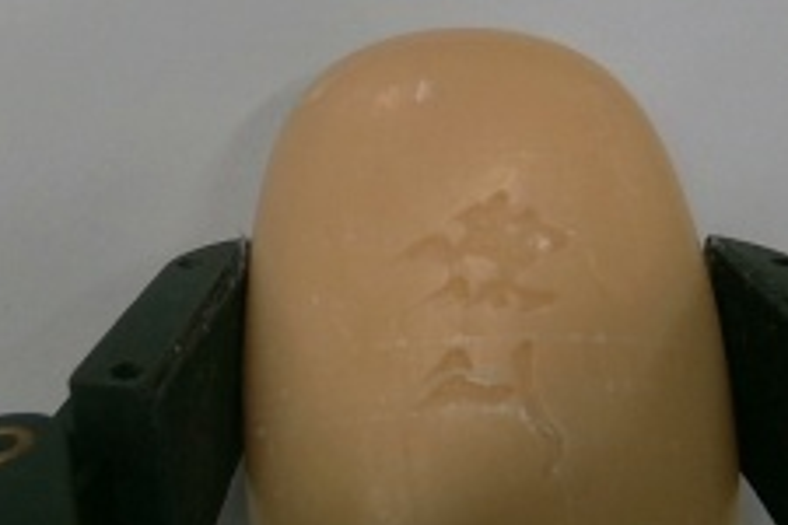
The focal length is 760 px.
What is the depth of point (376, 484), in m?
0.072
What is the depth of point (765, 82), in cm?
12.5
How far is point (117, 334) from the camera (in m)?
0.074
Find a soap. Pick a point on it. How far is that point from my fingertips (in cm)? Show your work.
Where the fingertips would meet: pixel (464, 299), depth ≈ 11.4 cm
Soap: pixel (495, 467), depth ≈ 7.2 cm
Forward = object depth - fingertip depth = 7.2 - 11.4 = -4.2 cm
Right of the fingertips ≈ -0.1 cm
Down from the fingertips ≈ 1.3 cm
Total distance = √(forward² + right² + down²) = √((-4.2)² + (-0.1)² + 1.3²) = 4.4 cm
